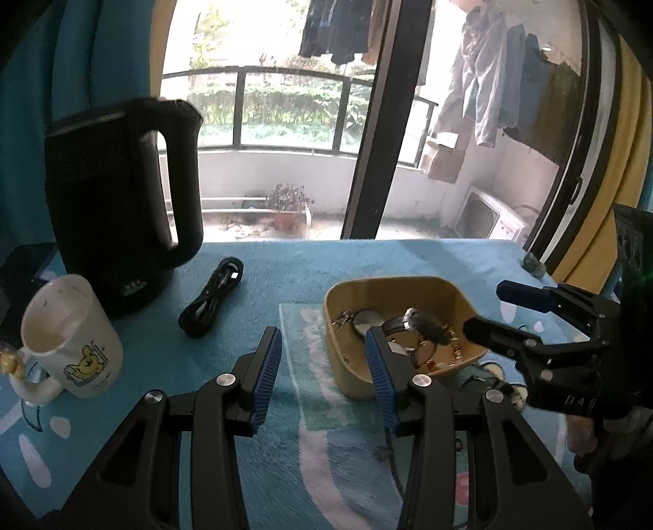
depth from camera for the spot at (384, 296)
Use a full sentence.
The camera is separated from the spot at (384, 296) by 0.264 m.
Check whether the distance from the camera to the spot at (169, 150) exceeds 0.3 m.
No.
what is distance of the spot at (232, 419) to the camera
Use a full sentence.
In this image, the depth of the spot at (232, 419) is roughly 0.063 m.
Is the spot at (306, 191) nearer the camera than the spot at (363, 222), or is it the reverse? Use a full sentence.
The nearer to the camera, of the spot at (306, 191) and the spot at (363, 222), is the spot at (363, 222).
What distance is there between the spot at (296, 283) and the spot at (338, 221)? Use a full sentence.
The 3D distance between the spot at (296, 283) and the spot at (338, 221) comes to 1.658 m.
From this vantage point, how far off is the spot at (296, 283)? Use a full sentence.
The distance between the camera and the spot at (296, 283) comes out to 0.307 m.
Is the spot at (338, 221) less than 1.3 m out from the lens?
No.
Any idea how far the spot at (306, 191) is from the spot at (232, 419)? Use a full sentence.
The spot at (306, 191) and the spot at (232, 419) sit about 1.811 m from each other.
